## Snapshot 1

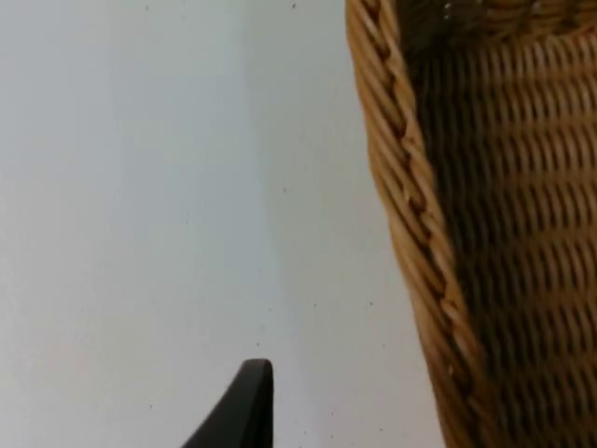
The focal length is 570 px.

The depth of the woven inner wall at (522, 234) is 237 millimetres.
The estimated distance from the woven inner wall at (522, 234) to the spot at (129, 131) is 167 millimetres.
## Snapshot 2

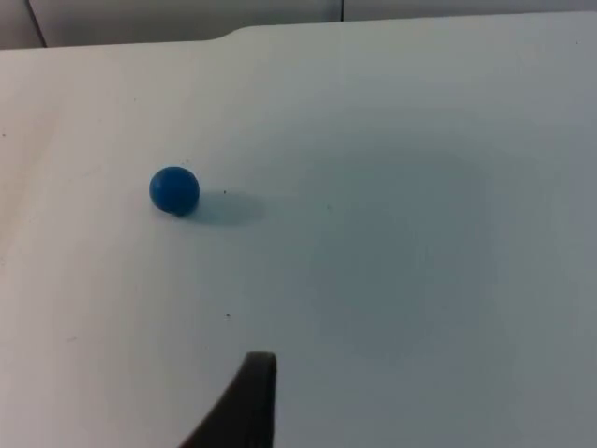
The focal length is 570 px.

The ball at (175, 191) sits 491 millimetres from the camera.
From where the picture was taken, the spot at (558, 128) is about 591 millimetres away.
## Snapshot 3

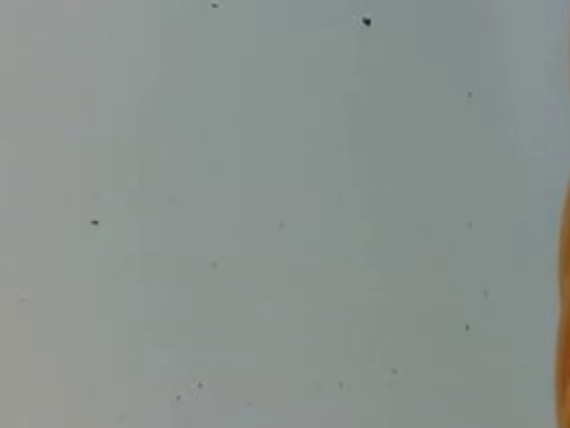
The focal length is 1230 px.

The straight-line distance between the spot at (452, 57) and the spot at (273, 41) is 52 millimetres.
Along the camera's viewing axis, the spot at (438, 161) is 338 millimetres out.
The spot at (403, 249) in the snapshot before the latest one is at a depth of 485 millimetres.
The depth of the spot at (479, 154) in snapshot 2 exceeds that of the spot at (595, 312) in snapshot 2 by 133 millimetres.
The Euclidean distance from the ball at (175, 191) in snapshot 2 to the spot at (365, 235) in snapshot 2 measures 169 millimetres.
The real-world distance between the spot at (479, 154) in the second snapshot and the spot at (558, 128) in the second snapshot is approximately 94 millimetres.
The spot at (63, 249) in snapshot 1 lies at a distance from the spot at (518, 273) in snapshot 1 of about 179 millimetres.
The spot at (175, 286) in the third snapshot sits 308 millimetres from the camera.
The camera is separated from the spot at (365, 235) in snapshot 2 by 497 millimetres.
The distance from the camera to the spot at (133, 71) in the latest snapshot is 313 millimetres.
